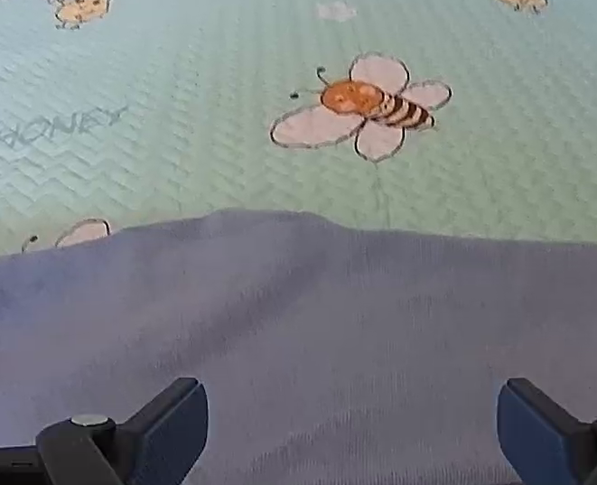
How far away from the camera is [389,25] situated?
0.710 metres

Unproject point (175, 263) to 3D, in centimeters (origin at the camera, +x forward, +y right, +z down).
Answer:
(40.2, -7.4, 1.3)

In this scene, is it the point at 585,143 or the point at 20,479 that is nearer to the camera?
the point at 20,479

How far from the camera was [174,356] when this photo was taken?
1.155 feet

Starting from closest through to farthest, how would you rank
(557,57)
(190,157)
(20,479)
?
(20,479) → (190,157) → (557,57)

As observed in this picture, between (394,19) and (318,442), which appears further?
(394,19)

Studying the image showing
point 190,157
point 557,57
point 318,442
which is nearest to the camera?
point 318,442

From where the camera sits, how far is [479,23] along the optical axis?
0.717 m

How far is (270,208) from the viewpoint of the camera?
1.541ft

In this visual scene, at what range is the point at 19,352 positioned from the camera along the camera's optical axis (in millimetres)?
359

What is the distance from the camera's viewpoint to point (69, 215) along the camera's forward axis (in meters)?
0.471

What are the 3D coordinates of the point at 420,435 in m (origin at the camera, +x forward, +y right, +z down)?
(0.312, 0.058, 0.094)

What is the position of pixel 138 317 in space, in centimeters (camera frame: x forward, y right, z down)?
(37.4, -9.1, 4.2)

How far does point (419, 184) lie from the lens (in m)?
0.487

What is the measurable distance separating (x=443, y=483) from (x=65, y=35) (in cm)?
65.1

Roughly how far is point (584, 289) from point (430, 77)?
0.309 metres

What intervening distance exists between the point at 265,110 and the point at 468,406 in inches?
13.23

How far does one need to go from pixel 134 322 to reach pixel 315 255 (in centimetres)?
11.3

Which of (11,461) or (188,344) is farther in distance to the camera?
(188,344)

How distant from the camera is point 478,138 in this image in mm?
530

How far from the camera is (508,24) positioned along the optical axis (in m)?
0.710

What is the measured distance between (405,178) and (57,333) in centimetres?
27.0

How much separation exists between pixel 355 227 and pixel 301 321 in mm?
103
